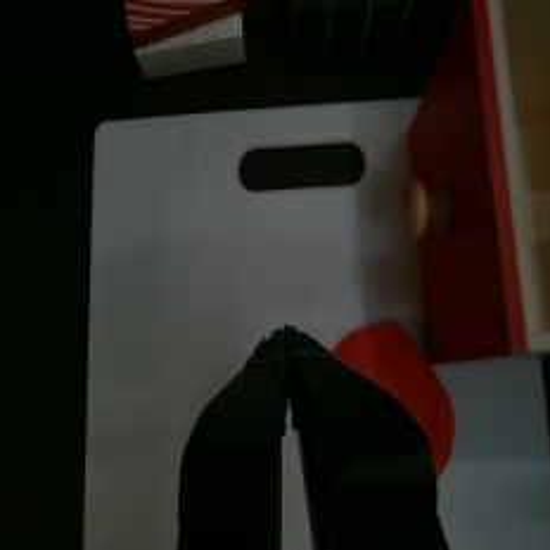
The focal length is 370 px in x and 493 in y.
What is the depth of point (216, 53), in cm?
26.2
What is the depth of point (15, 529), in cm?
23.6
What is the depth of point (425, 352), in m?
0.230
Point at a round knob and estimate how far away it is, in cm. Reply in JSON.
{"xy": [435, 216], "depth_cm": 19.0}
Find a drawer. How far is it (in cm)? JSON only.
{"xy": [489, 129], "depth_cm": 15.4}
